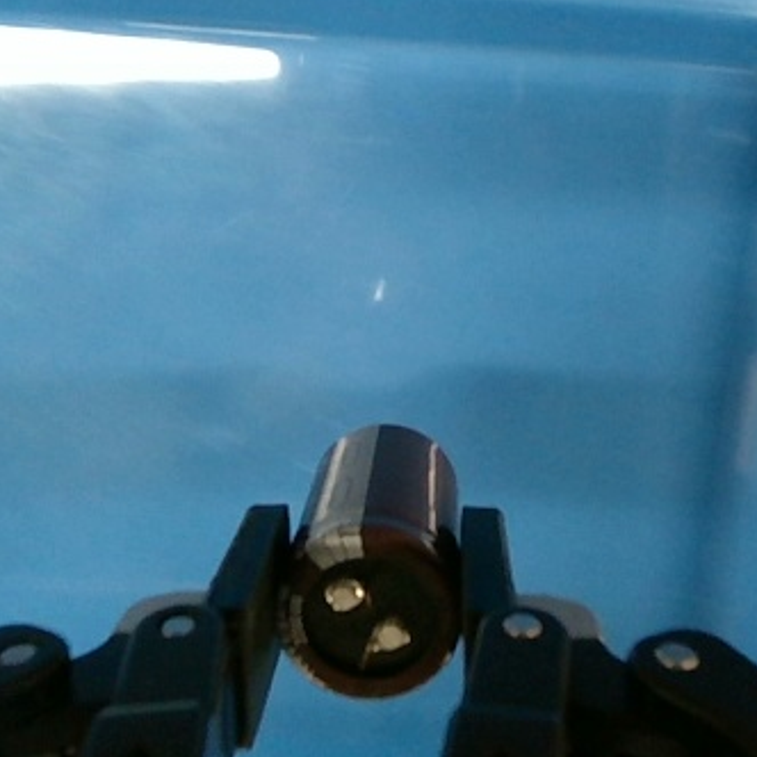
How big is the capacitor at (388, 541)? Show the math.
True size ~ 4.8 cm
Opposite edges: (352, 696), (415, 432)
Size in pixels = sqrt((415 - 352)**2 + (696 - 432)**2) = 271 px
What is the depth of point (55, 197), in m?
0.227
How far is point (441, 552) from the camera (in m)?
0.137
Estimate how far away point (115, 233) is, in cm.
22.9
